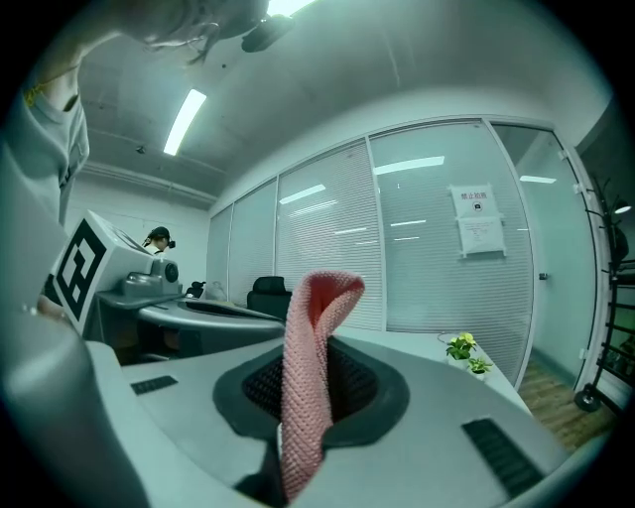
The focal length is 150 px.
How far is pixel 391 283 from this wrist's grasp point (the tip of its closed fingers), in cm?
96.7

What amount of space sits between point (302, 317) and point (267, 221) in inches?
65.71

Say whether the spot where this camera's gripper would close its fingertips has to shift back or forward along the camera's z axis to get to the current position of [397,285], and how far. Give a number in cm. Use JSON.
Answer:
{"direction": "forward", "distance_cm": 79.8}

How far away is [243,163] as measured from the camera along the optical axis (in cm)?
209.7

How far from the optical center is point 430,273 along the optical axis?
803 millimetres

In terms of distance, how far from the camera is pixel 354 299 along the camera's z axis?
10.6cm

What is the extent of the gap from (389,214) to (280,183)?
1230mm

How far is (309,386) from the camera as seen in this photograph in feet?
0.21

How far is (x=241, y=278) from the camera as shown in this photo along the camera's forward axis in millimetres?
1803

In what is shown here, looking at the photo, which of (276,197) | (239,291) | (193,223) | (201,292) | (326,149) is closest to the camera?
(326,149)

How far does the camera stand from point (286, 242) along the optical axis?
1430 millimetres

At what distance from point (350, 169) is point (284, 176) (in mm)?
791

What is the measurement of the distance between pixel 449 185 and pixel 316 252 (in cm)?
111.3

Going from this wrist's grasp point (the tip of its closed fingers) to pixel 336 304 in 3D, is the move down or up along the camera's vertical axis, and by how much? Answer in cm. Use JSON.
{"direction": "up", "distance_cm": 2.0}

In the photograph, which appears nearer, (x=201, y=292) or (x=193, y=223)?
(x=201, y=292)

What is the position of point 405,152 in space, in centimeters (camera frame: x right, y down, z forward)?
(67.4, -80.2, 90.6)

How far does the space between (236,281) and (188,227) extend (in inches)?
67.39

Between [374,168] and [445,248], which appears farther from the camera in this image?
[374,168]

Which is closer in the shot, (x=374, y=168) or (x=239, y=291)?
(x=374, y=168)

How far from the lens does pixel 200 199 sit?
233.7cm

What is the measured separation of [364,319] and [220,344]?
42.02 inches

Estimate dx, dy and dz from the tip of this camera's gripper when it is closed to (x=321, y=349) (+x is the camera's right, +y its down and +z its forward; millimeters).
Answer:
(10, 4, -22)

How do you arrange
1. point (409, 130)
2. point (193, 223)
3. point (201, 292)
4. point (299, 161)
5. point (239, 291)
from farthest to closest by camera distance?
1. point (193, 223)
2. point (201, 292)
3. point (239, 291)
4. point (299, 161)
5. point (409, 130)

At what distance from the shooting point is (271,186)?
164.3 centimetres

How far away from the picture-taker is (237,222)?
77.31 inches

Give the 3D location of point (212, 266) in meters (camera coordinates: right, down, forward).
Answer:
(-1.839, 0.158, 2.343)

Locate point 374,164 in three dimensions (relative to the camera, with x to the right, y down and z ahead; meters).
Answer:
(0.456, -0.738, 1.030)
